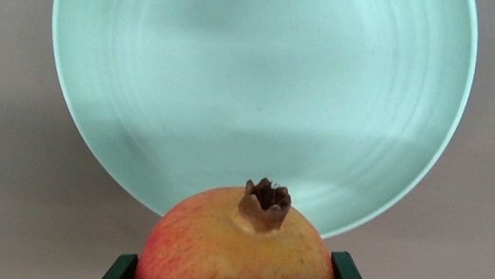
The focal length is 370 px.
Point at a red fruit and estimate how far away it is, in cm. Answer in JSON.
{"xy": [235, 274], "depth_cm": 11.4}
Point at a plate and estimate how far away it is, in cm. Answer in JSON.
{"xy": [288, 43], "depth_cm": 21.2}
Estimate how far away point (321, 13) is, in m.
0.203
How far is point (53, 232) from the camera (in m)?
0.290
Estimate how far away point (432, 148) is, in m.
0.206
